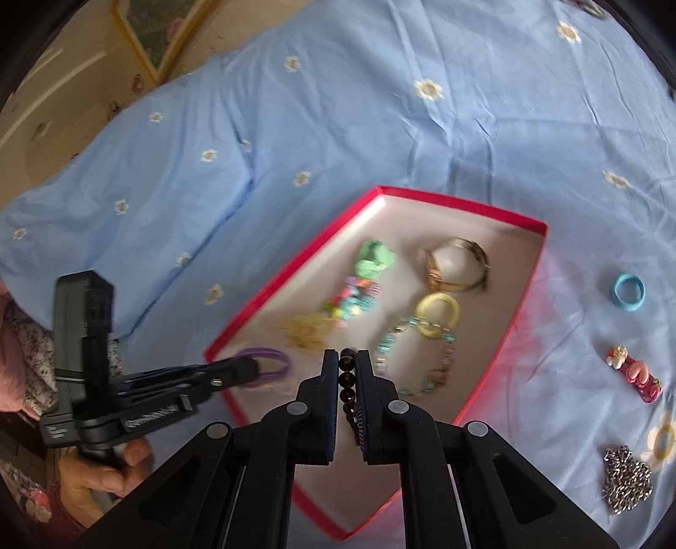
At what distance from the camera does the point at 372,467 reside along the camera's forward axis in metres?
0.14

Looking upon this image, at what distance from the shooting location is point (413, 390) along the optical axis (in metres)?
0.16

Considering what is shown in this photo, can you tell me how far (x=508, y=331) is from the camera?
0.14m

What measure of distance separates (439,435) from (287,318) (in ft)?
0.69

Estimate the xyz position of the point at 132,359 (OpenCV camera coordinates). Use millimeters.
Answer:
(-455, 150, 408)

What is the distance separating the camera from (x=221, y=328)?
333mm

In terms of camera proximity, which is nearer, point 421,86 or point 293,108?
point 421,86

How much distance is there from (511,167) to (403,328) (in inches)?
10.66

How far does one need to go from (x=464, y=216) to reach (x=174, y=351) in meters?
0.45

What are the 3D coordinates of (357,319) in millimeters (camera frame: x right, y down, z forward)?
(13, 26, 225)

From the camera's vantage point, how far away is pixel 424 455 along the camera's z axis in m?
0.05

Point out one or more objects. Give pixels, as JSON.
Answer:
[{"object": "pink clip", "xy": [634, 373]}, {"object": "blue ring", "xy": [628, 292]}]

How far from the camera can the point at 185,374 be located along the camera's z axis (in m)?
0.17

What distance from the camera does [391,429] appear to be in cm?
6.7

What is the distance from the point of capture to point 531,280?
15.1cm

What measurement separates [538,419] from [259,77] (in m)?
0.81

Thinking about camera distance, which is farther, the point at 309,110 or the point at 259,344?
the point at 309,110

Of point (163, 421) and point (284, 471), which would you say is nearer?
point (284, 471)
